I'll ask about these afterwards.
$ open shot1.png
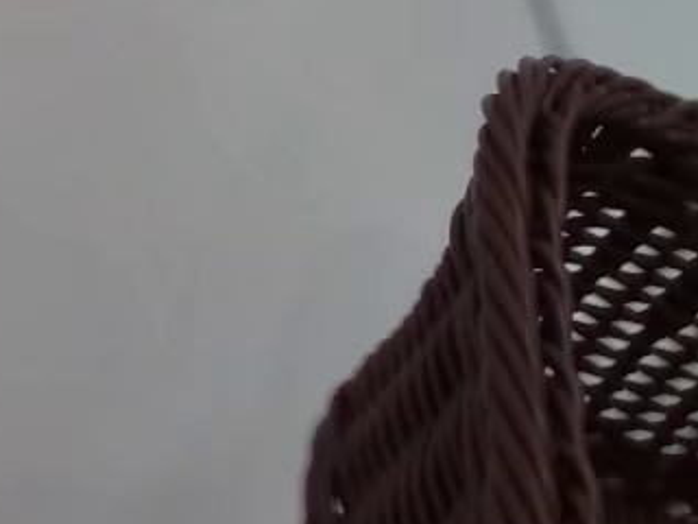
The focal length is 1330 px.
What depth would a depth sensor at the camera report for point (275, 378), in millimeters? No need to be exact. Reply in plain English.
Somewhere near 453 mm.
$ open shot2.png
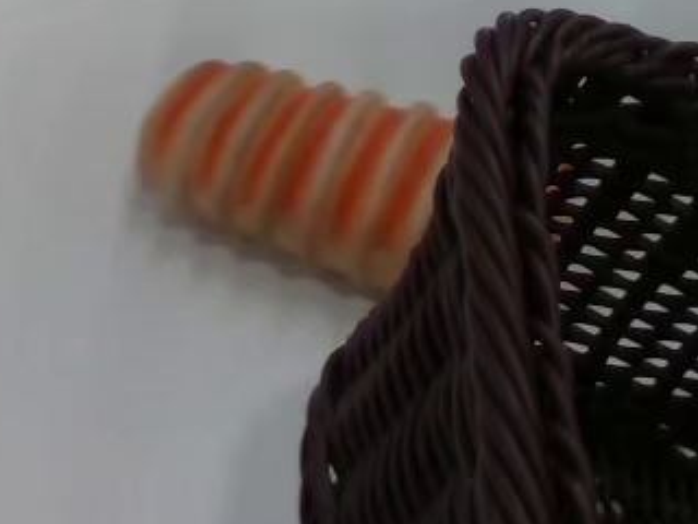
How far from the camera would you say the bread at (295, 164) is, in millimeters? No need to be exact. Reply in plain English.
Around 447 mm.
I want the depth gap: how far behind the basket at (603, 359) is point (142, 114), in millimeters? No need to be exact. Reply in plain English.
Estimated 102 mm.
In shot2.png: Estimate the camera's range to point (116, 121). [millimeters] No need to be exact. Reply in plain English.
It's roughly 523 mm from the lens.
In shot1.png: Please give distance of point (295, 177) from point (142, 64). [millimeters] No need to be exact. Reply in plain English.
Looks like 72 mm.
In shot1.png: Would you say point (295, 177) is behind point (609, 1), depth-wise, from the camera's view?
No.
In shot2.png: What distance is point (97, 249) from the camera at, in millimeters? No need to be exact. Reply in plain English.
Point (97, 249) sits about 483 mm away.
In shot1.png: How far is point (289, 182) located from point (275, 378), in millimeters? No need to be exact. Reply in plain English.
Around 74 mm, point to point.
